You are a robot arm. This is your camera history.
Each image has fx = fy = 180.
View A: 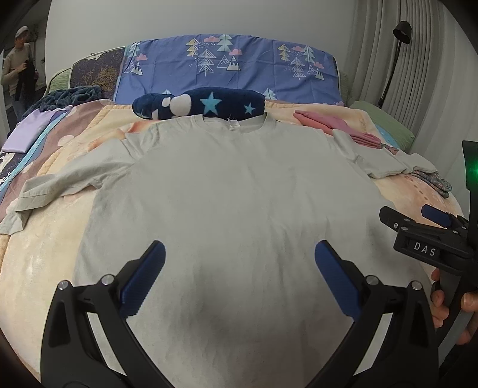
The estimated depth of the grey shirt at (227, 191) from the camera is 0.243 m.
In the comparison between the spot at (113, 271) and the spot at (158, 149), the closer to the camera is the spot at (113, 271).
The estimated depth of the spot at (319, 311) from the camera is 0.130 m.
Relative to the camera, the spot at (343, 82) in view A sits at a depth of 1.107 m.
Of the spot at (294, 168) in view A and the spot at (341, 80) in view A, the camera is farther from the spot at (341, 80) in view A.
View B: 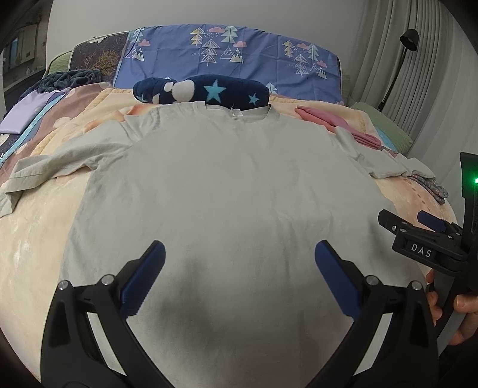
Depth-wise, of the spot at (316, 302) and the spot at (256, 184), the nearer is the spot at (316, 302).
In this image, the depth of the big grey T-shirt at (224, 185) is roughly 0.222 m.
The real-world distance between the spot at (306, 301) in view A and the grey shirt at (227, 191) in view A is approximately 0.165 m.
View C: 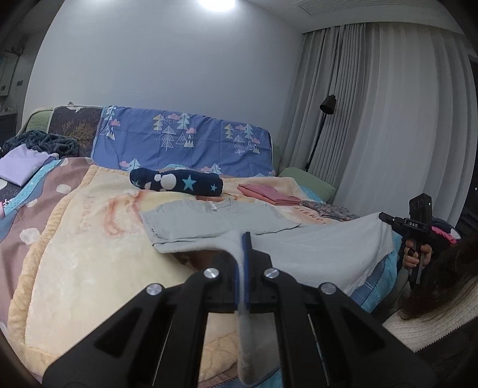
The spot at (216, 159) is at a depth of 1.427 m.
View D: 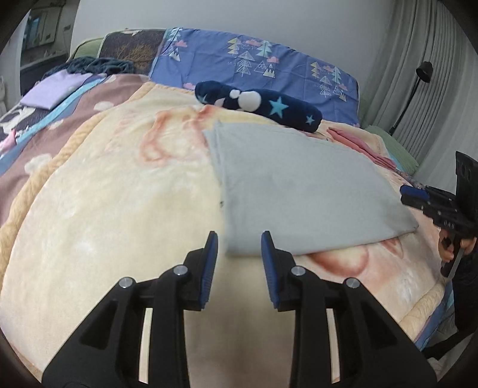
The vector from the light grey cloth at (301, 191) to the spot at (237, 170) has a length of 0.097 m.
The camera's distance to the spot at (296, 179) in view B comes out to 0.258 m.
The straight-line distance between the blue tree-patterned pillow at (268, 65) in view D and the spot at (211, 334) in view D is 1.266 m.
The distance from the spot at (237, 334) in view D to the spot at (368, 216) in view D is 0.271 m.
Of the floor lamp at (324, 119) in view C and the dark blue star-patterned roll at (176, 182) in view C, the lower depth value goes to the dark blue star-patterned roll.
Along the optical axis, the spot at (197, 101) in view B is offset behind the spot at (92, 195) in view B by 0.234 m.
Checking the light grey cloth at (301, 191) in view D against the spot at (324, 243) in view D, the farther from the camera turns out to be the light grey cloth at (301, 191) in view D.
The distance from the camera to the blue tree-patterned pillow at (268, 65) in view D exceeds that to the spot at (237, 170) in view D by 0.724 m.
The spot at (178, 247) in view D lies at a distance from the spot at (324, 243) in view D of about 0.157 m.
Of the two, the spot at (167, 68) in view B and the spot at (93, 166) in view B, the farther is the spot at (167, 68) in view B.
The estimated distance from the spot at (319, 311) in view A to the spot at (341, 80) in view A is 1.545 m.
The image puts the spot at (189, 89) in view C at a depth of 1.326 m.
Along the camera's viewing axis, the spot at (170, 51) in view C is 1.112 m out.
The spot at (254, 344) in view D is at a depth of 0.103 m.
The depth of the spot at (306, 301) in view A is 0.138 m.
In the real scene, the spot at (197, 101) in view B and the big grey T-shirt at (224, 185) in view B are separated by 0.285 m, point to point.
